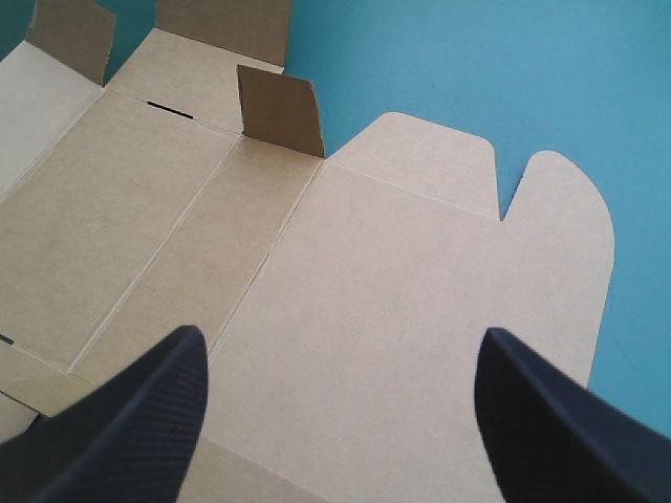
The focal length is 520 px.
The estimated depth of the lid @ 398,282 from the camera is 45.8cm.
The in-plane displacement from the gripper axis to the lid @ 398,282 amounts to 5.5cm to the right and 13.4cm down.
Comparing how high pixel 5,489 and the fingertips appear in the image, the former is lower.
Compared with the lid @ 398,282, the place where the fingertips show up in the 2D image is lower.
